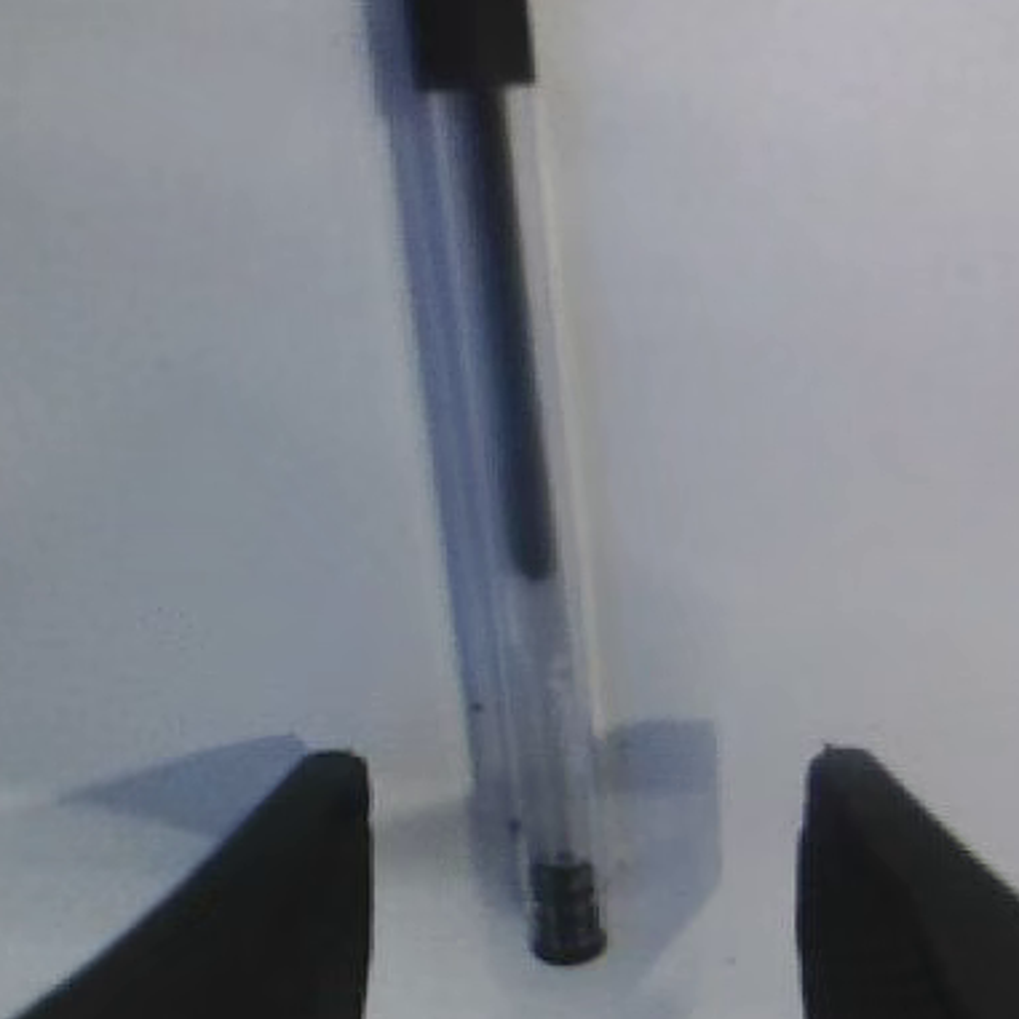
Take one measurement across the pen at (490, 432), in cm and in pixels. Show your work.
True size: about 1.2 cm
Edges: (435, 437), (561, 426)
Size in pixels = sqrt((561 - 435)^2 + (437 - 426)^2) = 126 px
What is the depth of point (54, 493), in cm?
11.5
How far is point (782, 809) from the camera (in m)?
0.139
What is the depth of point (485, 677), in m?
0.128
